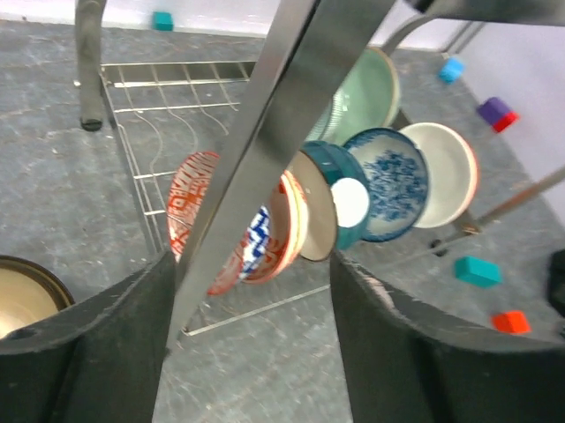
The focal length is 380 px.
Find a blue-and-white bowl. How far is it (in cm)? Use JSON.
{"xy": [387, 153], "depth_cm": 37.8}
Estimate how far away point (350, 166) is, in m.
0.323
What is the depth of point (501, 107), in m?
0.684
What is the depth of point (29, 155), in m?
0.392
